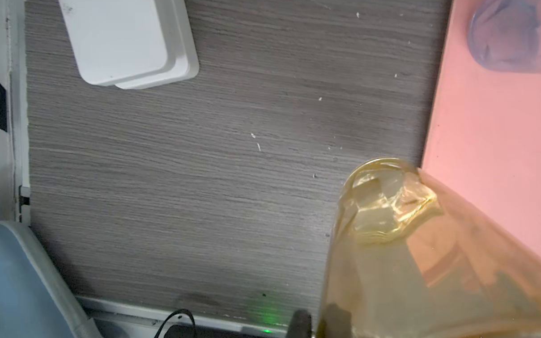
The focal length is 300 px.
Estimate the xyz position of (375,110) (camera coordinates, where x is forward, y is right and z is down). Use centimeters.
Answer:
(25.5, 9.5, -5.0)

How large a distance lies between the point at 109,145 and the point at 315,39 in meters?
0.214

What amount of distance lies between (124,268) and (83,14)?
22.2 centimetres

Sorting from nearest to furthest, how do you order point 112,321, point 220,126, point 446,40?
point 446,40
point 220,126
point 112,321

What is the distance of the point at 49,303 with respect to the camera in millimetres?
316

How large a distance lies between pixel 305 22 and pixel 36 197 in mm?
305

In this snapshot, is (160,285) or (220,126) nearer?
(220,126)

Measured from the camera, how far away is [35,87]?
31.5cm

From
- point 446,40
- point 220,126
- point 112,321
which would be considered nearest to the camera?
point 446,40

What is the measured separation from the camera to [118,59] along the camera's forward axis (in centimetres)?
23.2

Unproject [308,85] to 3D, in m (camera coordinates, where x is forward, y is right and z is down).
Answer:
(0.264, 0.036, -0.070)

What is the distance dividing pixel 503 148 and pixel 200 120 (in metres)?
0.275

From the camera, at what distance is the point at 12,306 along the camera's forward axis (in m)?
0.313

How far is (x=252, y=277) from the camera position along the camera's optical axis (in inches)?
12.20

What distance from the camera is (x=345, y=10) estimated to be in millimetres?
245

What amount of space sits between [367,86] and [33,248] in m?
0.340

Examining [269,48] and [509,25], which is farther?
[269,48]

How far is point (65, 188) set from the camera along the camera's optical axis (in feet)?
1.081

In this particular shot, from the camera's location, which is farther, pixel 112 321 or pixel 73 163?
pixel 112 321

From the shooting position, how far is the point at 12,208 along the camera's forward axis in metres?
0.398

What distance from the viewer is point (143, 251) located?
1.072ft

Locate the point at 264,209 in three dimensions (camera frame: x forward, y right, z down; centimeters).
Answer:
(29.3, -0.2, 3.5)

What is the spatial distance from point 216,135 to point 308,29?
122 millimetres
